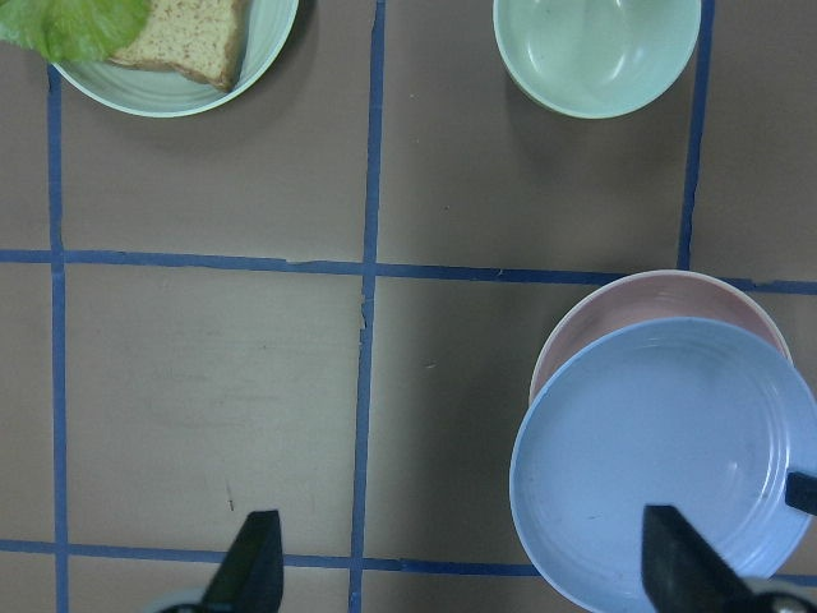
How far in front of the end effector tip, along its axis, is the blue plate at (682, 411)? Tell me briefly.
Around 9.8 inches forward.
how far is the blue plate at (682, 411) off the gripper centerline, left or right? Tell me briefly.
Estimate: 6.9 inches right.
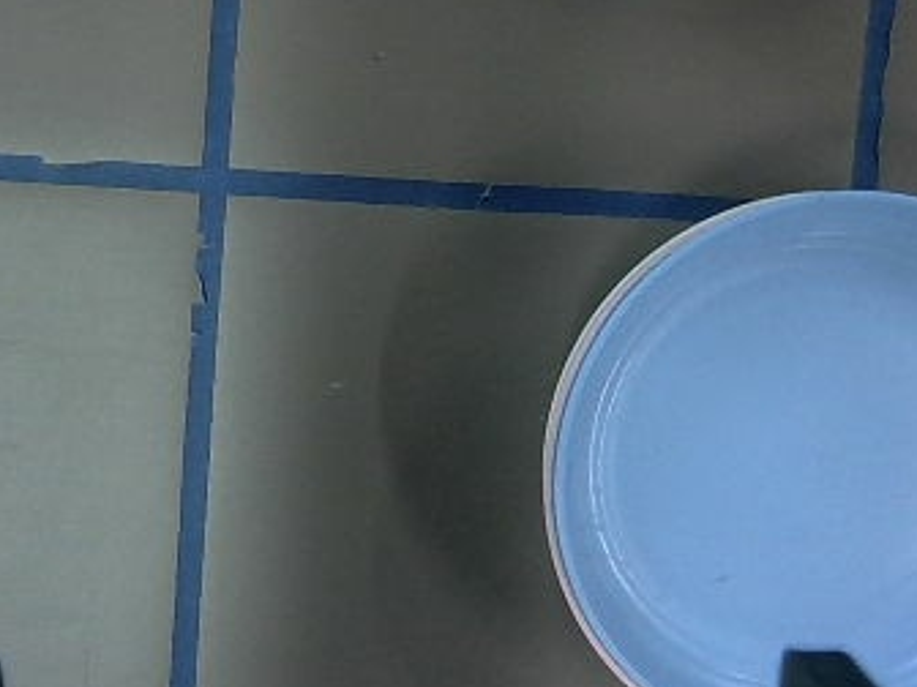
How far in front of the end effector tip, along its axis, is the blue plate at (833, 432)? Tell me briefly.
Around 12.2 inches forward.
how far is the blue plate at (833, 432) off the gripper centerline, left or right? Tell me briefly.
Estimate: 7.6 inches right.
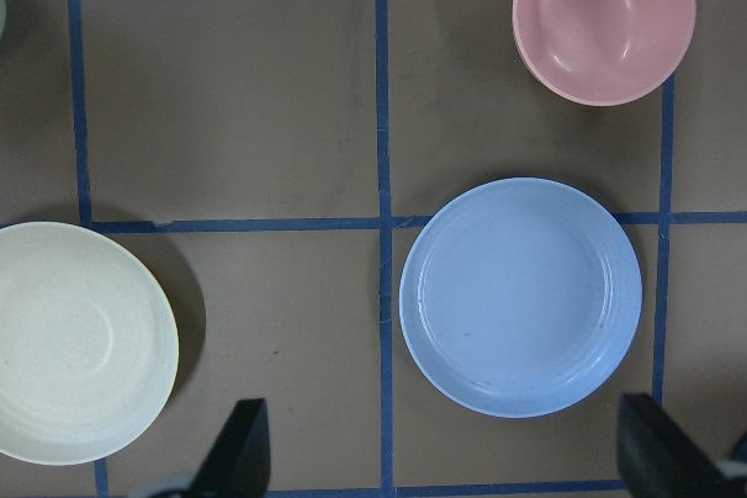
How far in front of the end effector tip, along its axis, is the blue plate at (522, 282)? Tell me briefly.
Around 13.0 inches forward.
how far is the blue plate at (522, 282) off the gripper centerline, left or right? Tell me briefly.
Estimate: 3.7 inches right.
